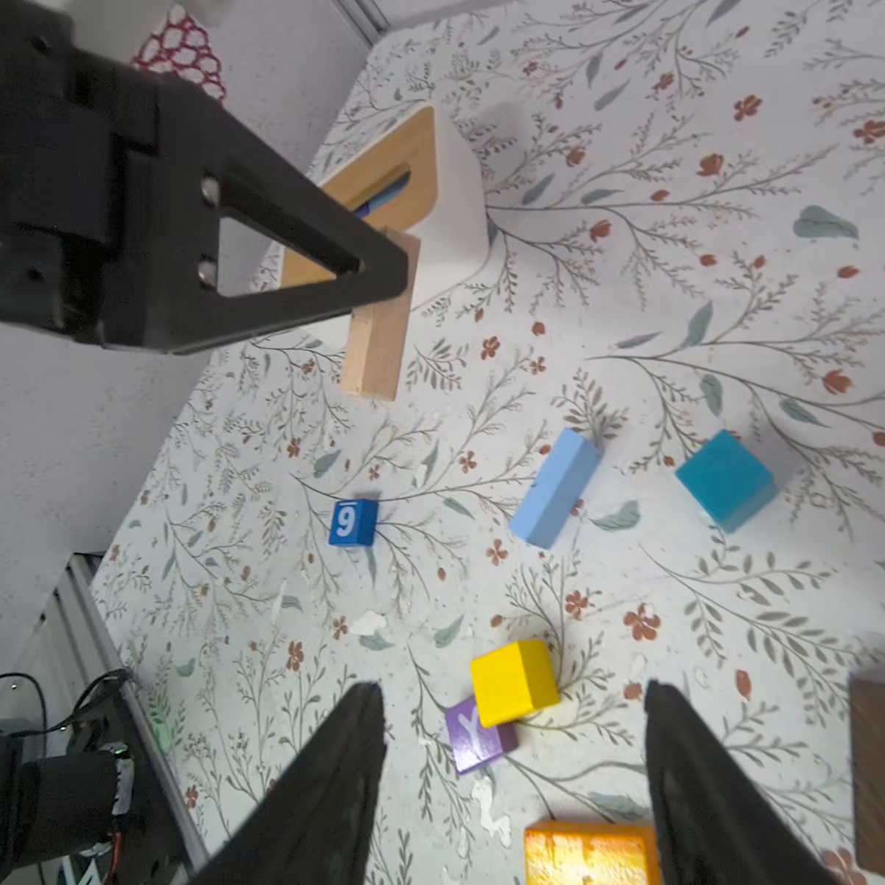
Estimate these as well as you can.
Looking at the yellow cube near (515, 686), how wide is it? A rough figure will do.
39 mm
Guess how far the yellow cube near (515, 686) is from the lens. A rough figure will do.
233 mm
